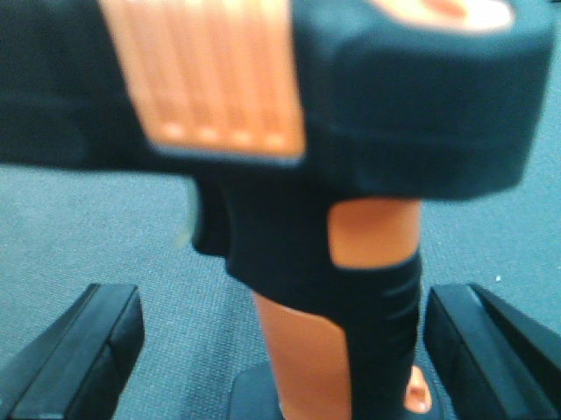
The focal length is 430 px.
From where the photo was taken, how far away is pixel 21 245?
294 mm

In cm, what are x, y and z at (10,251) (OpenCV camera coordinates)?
(-18.1, 3.6, 29.0)

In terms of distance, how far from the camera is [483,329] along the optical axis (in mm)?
95

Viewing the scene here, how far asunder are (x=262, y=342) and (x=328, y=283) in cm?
16.0

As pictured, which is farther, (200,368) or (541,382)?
(200,368)

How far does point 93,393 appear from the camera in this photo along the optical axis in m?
0.092

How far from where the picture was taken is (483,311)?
0.101 metres

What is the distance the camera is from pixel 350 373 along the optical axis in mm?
92

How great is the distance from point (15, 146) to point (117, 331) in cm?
5.2

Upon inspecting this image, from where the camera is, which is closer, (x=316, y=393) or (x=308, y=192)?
(x=308, y=192)

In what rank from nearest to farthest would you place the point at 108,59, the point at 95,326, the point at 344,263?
1. the point at 108,59
2. the point at 344,263
3. the point at 95,326

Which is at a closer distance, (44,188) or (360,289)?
(360,289)

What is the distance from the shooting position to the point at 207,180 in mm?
59

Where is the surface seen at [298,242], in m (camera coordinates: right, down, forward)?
(0.002, 0.007, 0.067)

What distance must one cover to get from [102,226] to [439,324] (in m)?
0.253

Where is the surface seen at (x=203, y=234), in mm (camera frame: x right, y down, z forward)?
(-14, 7, 78)

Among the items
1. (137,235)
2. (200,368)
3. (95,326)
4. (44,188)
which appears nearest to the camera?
(95,326)

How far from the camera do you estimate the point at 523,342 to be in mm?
88

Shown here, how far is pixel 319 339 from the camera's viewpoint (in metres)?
0.079

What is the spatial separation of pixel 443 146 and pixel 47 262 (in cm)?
29.0

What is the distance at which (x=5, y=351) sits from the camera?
22.8cm

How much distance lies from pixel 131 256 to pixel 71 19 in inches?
9.91
